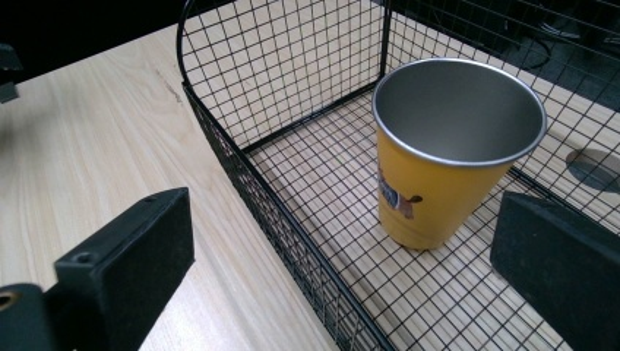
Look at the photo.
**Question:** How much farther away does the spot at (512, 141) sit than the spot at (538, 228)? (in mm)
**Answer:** Roughly 107 mm.

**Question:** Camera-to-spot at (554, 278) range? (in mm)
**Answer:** Roughly 70 mm.

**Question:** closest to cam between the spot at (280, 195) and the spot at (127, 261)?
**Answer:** The spot at (127, 261).

